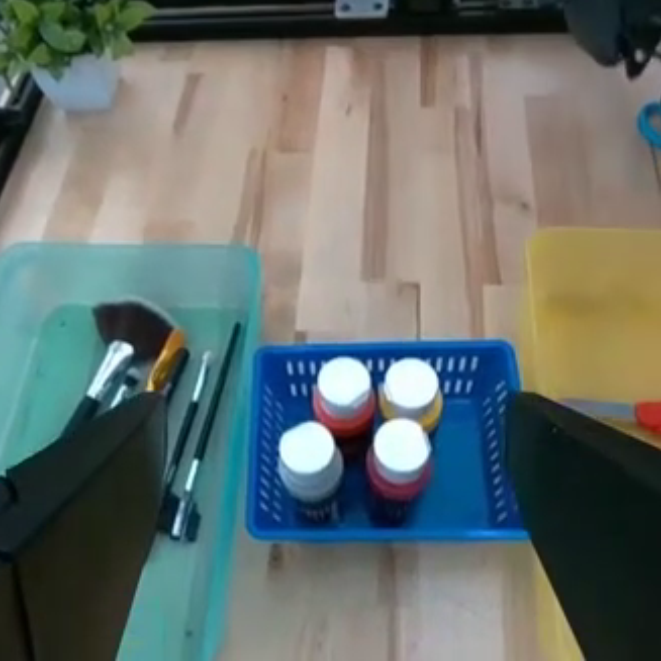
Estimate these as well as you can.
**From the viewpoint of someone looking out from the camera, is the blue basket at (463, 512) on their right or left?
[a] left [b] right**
[b] right

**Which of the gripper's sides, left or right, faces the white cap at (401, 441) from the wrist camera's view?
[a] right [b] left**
[a] right

